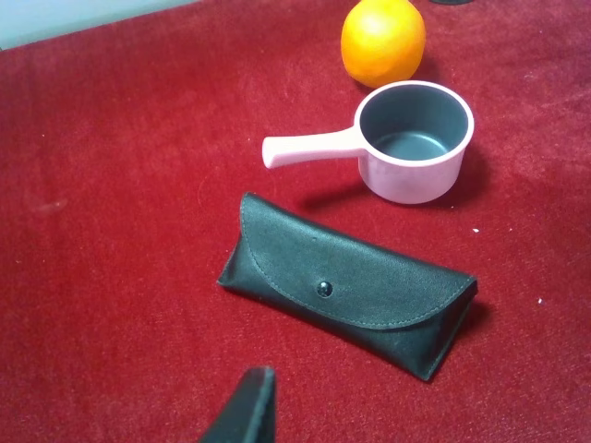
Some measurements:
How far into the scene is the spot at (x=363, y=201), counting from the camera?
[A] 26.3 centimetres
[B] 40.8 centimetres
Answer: [B] 40.8 centimetres
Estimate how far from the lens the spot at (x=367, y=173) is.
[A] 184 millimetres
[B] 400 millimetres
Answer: [B] 400 millimetres
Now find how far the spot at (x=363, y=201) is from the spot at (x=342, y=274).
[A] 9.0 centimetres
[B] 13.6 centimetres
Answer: [A] 9.0 centimetres
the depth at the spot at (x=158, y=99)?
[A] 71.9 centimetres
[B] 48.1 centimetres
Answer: [B] 48.1 centimetres
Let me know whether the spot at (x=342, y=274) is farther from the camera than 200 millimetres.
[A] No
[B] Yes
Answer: [B] Yes
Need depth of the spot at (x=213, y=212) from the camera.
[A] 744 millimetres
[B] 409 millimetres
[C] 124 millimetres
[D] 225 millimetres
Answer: [B] 409 millimetres
